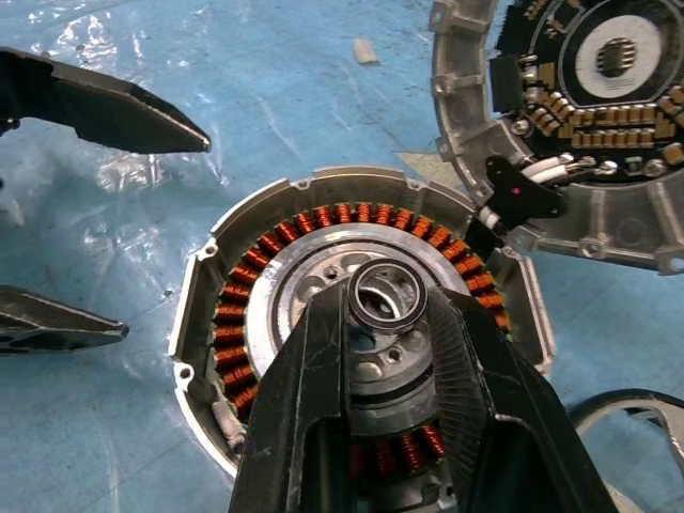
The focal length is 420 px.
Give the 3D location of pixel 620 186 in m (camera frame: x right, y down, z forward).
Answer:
(0.062, -0.015, 0.092)

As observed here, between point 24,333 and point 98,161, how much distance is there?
0.101 m

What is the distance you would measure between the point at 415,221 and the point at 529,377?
67 millimetres

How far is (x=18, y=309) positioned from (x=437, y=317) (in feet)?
0.320

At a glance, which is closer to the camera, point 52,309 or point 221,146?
point 52,309

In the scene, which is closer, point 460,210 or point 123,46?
point 460,210

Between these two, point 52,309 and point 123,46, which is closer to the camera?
point 52,309

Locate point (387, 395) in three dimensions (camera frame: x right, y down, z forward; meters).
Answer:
(0.011, 0.031, 0.095)

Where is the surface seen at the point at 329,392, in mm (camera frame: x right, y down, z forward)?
(-1, 20, 63)

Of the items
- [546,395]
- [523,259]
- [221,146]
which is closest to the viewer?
[546,395]

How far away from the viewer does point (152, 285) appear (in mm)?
144

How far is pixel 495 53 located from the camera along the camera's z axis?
10.6 centimetres

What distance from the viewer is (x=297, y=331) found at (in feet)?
0.267

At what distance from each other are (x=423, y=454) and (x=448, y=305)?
0.033 m

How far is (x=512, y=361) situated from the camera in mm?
71

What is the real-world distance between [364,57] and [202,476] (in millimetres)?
199

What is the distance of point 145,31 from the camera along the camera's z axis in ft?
0.760

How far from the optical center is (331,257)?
0.378ft

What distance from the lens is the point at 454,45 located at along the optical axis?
0.110 m

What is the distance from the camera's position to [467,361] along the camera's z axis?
0.237ft

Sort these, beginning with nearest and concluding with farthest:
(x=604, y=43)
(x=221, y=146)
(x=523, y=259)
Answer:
(x=604, y=43), (x=523, y=259), (x=221, y=146)

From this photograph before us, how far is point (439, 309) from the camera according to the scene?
9.4 cm

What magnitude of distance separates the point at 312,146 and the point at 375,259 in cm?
8.9
